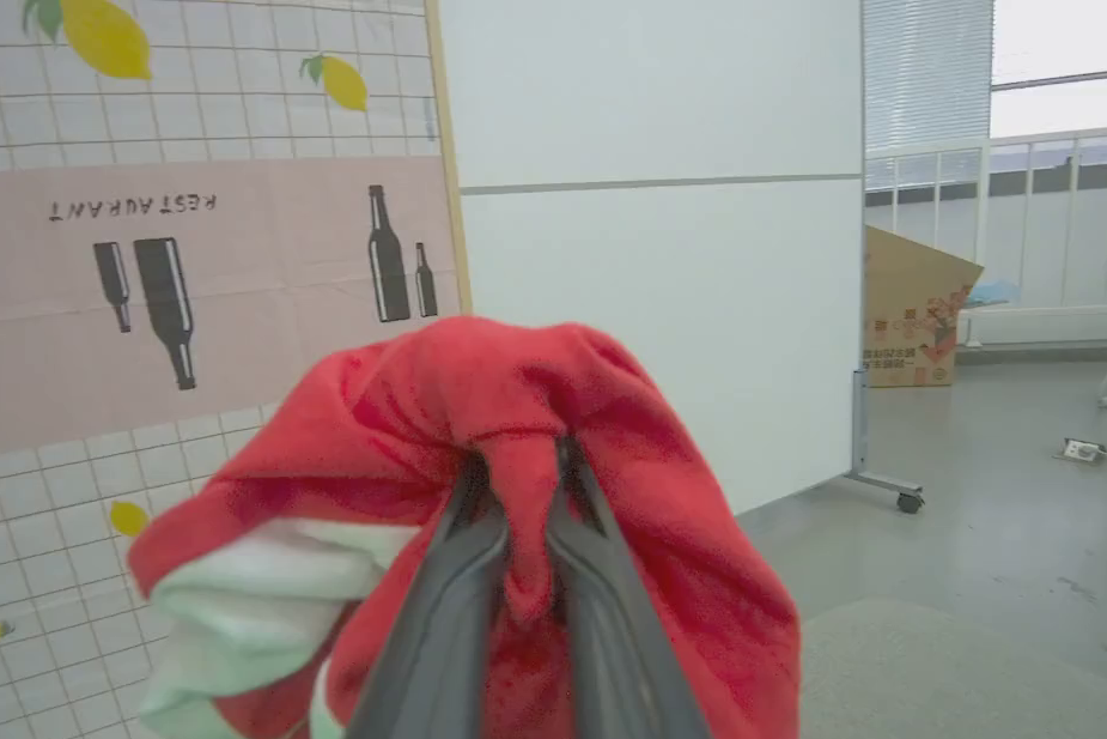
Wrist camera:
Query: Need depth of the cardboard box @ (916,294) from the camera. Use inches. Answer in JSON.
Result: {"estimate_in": 94.6}
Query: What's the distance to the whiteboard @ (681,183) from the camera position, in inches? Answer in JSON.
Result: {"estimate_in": 45.4}
